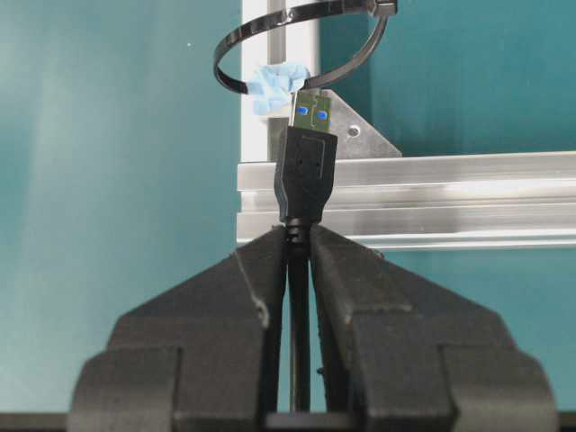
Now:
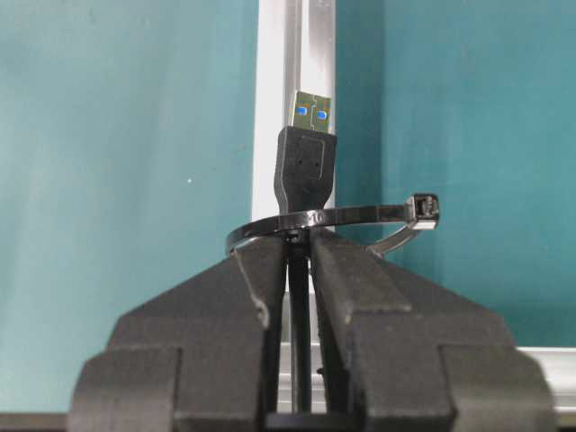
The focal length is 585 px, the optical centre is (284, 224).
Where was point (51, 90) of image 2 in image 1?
out of view
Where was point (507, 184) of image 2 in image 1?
[491, 34]
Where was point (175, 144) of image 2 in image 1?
[176, 19]
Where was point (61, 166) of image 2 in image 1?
[72, 46]
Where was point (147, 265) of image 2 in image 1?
[153, 128]
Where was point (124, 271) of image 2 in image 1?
[133, 134]
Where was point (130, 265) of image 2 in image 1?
[138, 128]
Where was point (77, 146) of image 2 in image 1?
[86, 27]
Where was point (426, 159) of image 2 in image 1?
[412, 17]
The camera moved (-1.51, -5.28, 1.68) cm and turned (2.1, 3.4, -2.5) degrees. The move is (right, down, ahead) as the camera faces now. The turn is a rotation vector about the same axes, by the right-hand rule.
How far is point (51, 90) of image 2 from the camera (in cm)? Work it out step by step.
Same point in image 1: out of view, so can't triangulate
Depth by eye: about 26.4 cm
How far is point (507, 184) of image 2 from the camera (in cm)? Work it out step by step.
Same point in image 1: (491, 34)
Lens distortion: small
Without the rotation = (491, 34) rotated by (-2.1, -3.4, 2.5) degrees = (458, 69)
Shift in y = 69 - 184 = -115 px
Pixels from centre = 69 - 224 = -155 px
Depth = (focal length * move down - pixels from centre * move ahead) / shift = (585 * (-5.28) - (-155) * 1.68) / (-115) = (-3088.8 - (-260.4)) / (-115) = -2828.4 / (-115) = 24.6 cm
